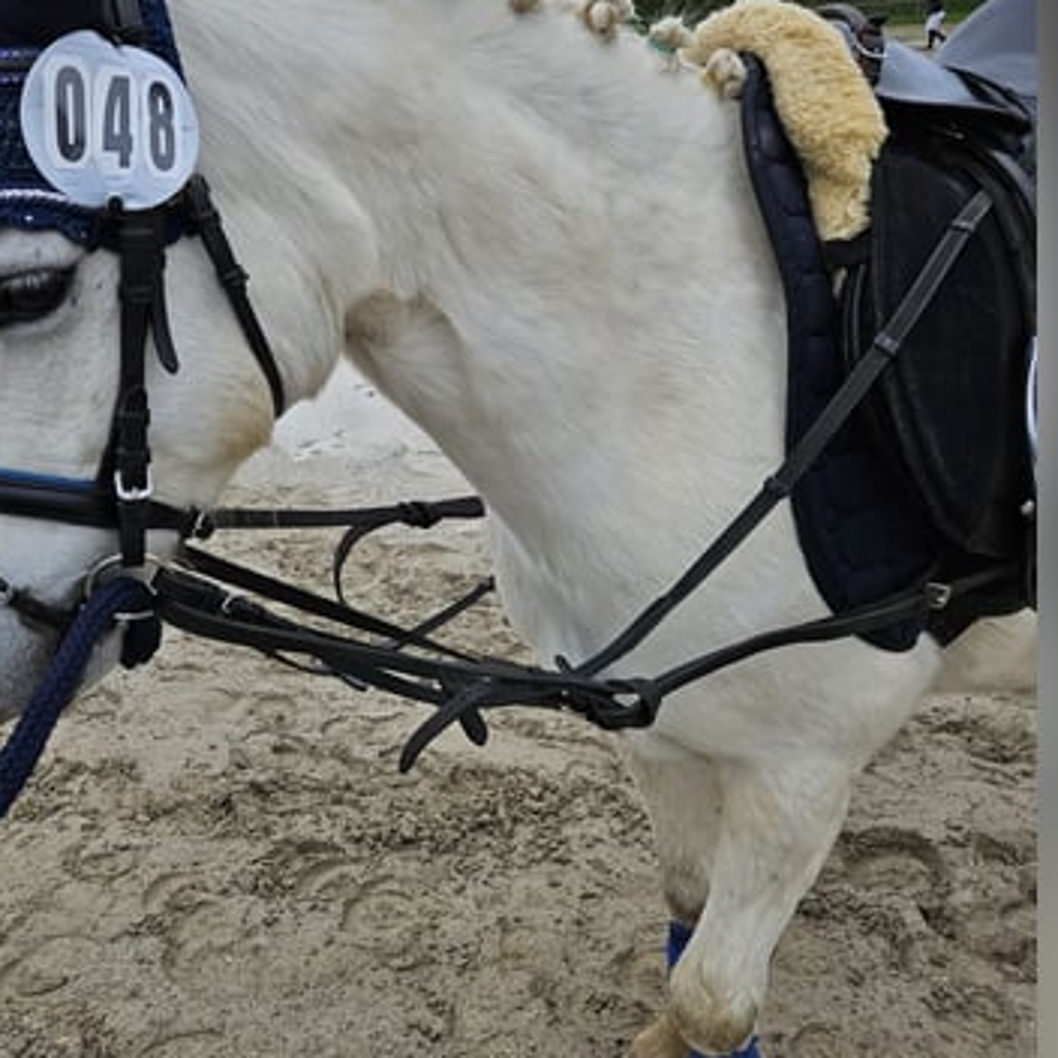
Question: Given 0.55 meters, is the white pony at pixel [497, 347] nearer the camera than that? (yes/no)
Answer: no

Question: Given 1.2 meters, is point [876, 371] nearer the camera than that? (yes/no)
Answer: yes

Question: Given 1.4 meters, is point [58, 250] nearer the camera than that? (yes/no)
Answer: yes

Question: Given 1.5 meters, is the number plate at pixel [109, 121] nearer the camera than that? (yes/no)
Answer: yes

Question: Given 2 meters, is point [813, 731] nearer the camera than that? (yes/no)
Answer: yes

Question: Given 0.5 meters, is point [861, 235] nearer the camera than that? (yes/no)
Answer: no

